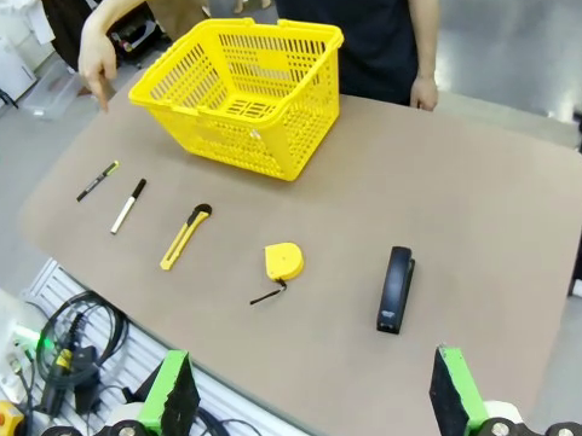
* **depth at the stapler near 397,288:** 57.2 centimetres
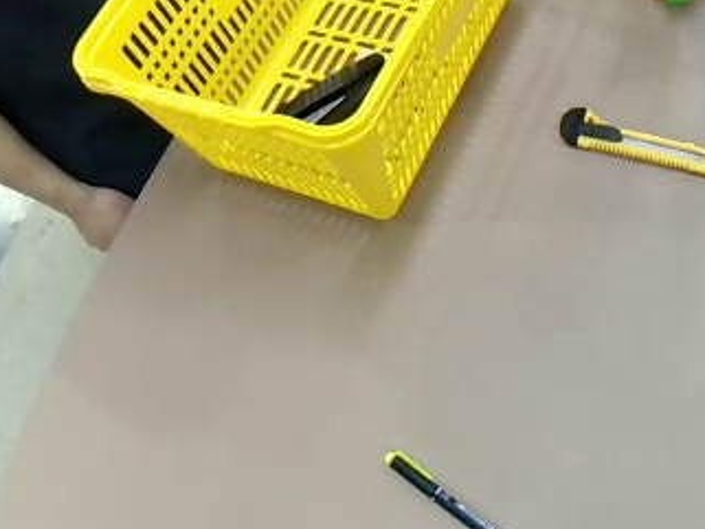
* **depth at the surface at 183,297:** 68.6 centimetres
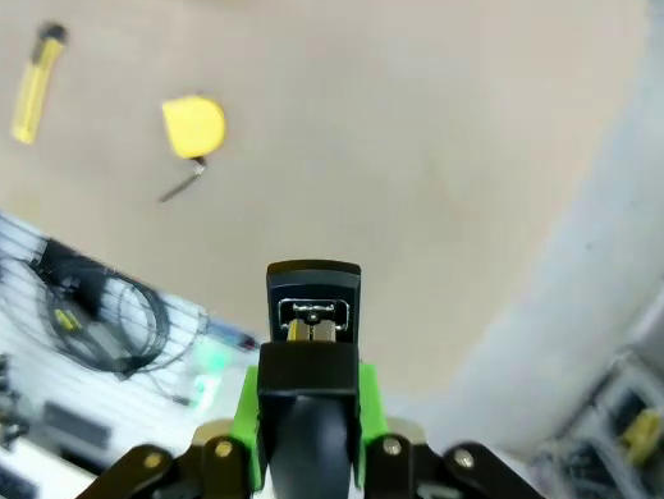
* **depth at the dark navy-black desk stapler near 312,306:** 14.3 centimetres
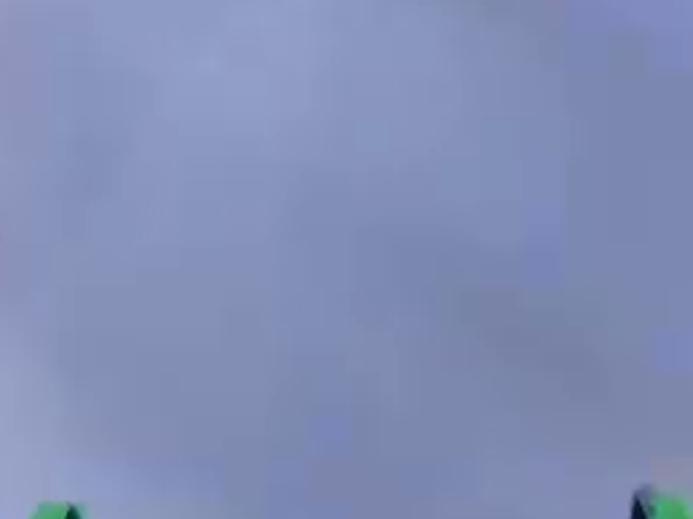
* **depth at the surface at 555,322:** 37.0 centimetres
